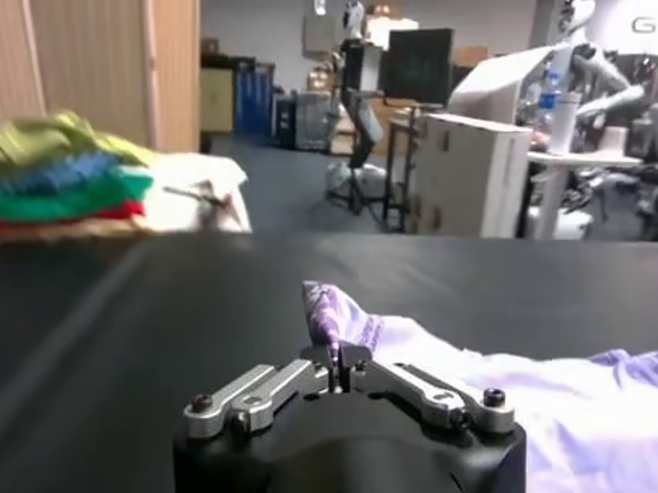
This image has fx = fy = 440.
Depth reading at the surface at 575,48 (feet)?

8.4 feet.

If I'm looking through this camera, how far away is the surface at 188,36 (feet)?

7.1 feet.

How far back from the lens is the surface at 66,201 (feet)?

1.9 feet.

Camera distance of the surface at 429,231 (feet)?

6.0 feet.

